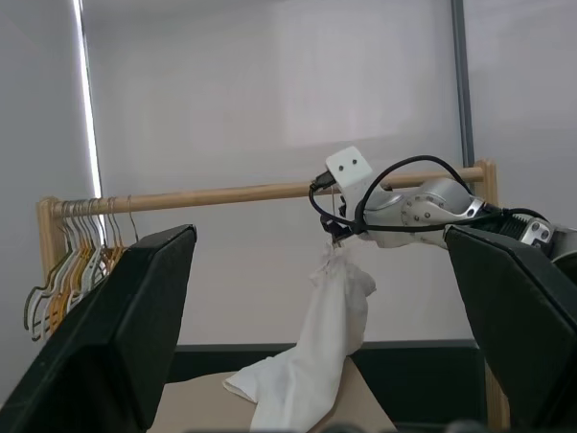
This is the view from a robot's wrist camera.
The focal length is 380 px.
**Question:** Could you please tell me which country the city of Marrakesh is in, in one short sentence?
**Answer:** Marrakesh is in Morocco.

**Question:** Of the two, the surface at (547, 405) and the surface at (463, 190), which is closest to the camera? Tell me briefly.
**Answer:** That would be the surface at (547, 405).

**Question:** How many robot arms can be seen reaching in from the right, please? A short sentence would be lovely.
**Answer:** There is one robot arm reaching in from the right.

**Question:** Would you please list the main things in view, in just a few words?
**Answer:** Robot arm, white cloth, wooden rail, hangers, gripper jaws.

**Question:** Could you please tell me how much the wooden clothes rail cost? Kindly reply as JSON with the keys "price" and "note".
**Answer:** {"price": null, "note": "I'm sorry, but the price can't be told from the photo."}

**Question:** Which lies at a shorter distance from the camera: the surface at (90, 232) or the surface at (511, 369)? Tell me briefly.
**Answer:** The surface at (511, 369) is closer to the camera.

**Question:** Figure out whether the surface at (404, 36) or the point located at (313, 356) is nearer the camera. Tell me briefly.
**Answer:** The point located at (313, 356), by the look of it.

